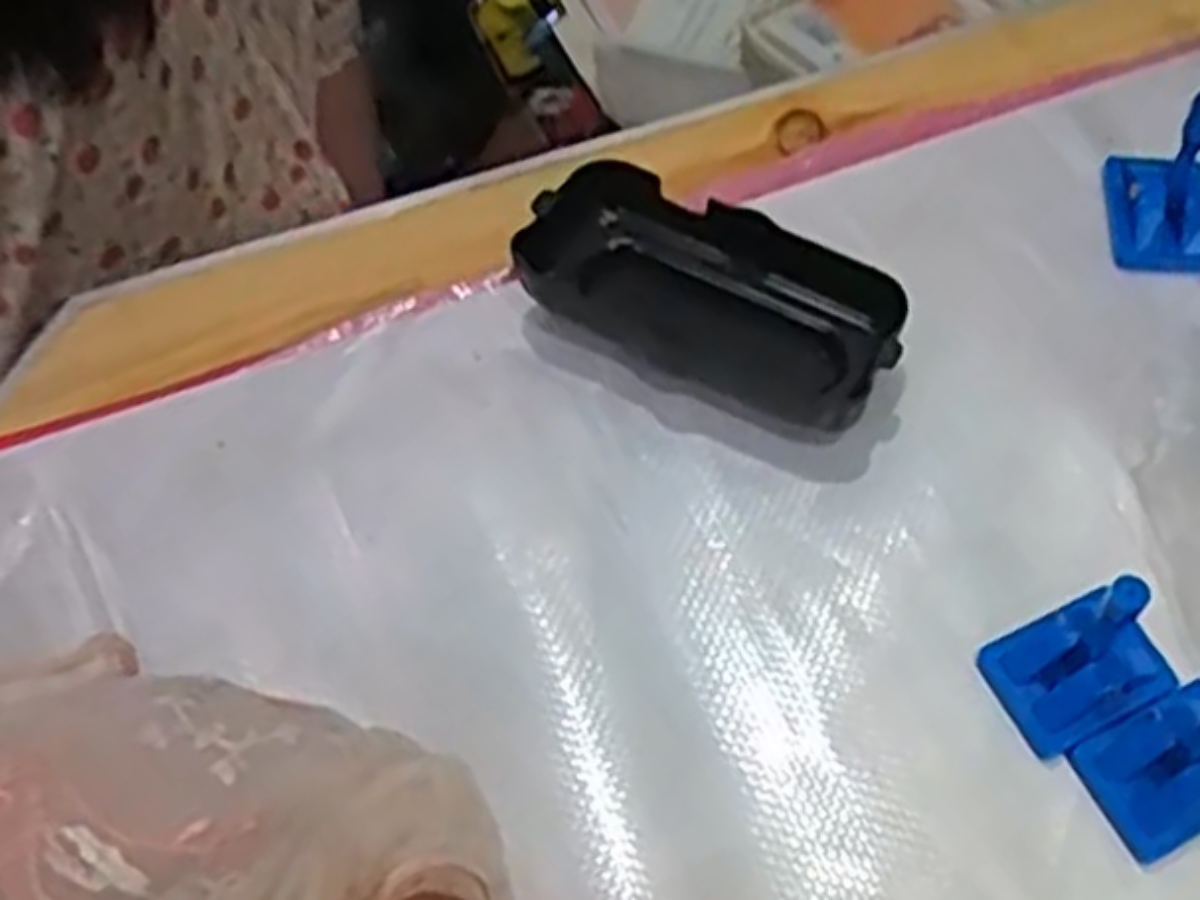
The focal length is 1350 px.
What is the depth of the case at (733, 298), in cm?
39.4
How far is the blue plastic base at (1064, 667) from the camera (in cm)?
34.1
